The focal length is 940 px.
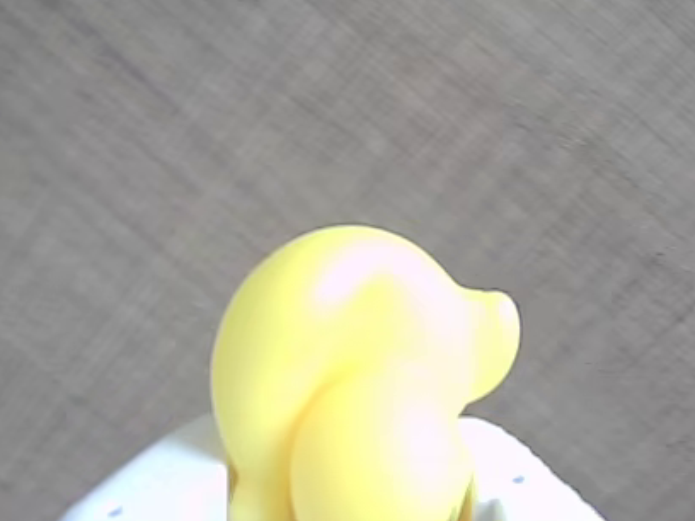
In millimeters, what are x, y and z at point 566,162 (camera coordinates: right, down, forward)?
(35, -16, 148)

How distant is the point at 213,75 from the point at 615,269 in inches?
2.97

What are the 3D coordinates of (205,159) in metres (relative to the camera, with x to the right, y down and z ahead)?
(-0.023, -0.016, 0.147)

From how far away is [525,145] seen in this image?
146 mm

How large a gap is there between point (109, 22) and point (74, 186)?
0.028 meters

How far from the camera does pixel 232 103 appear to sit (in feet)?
0.468

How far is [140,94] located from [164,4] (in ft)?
0.050

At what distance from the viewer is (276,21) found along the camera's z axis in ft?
0.448

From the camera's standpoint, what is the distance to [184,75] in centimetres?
14.0

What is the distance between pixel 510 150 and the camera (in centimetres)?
14.7

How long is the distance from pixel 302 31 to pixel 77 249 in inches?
2.08

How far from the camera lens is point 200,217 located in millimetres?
151

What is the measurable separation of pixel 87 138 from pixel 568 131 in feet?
0.253

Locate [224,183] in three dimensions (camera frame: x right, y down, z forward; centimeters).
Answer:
(-2.0, -1.2, 14.8)

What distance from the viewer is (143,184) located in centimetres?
14.8

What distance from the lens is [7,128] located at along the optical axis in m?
0.144

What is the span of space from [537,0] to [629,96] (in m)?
0.022

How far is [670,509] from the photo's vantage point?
18.1cm
